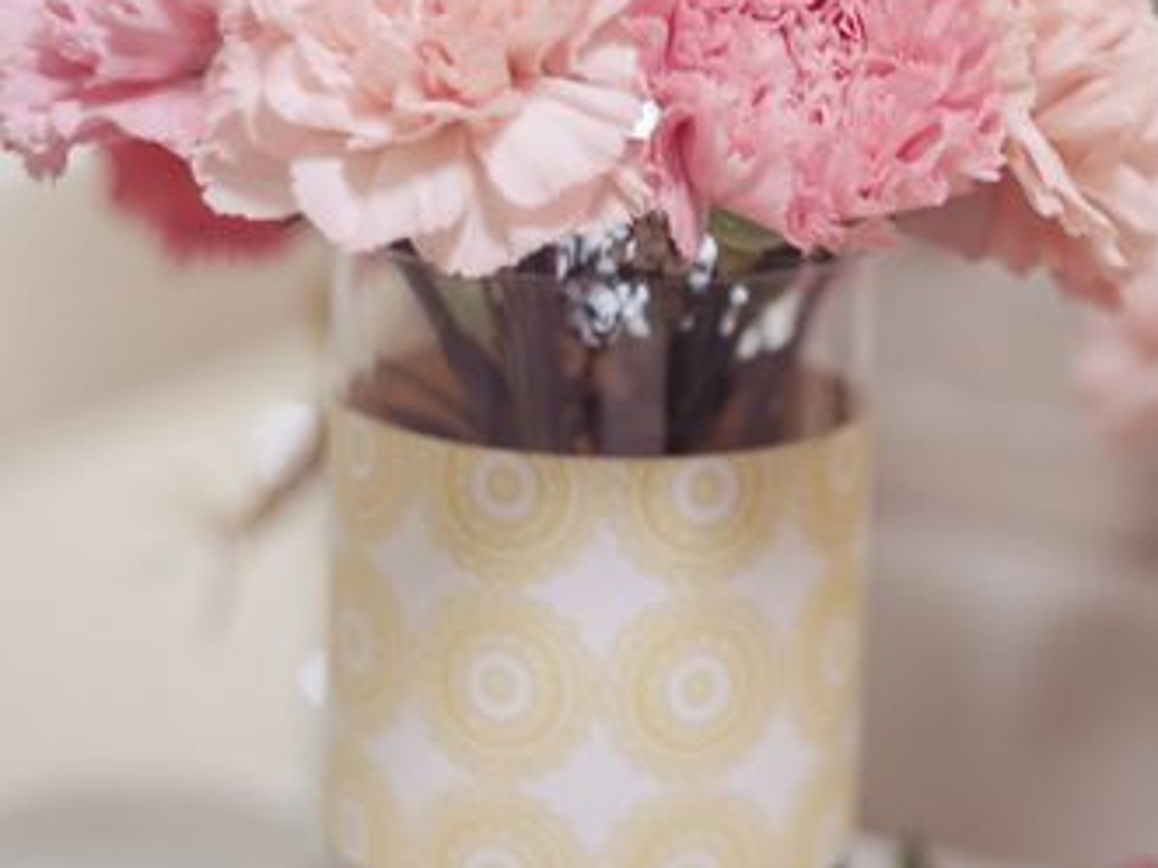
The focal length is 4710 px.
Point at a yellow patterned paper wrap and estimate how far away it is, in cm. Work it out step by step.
Position in the image: (592, 673)
Edge pixels: (334, 666), (858, 673)
Size in pixels = sqrt((858 - 334)^2 + (673 - 666)^2) = 524 px
Physical size ≈ 8.6 cm
Distance from the camera = focal length * physical size / size in pixels = 4710 * 8.6 / 524 = 77.3 cm
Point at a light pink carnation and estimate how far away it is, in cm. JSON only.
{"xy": [428, 54], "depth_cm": 67.3}
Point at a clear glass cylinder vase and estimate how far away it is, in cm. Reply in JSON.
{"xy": [592, 701], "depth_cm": 76.6}
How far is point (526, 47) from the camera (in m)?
0.68
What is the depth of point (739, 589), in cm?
77.4
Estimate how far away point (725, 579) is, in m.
0.77
